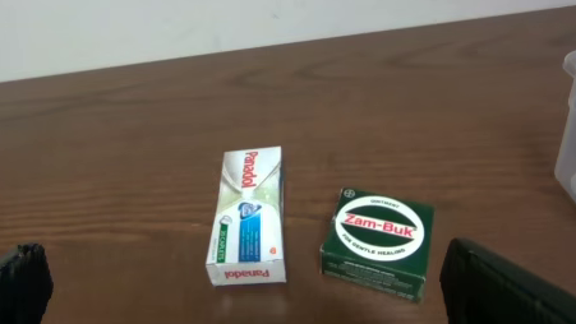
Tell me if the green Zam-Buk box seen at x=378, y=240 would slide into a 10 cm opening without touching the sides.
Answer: Yep.
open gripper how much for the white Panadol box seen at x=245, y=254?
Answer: 4.7 cm.
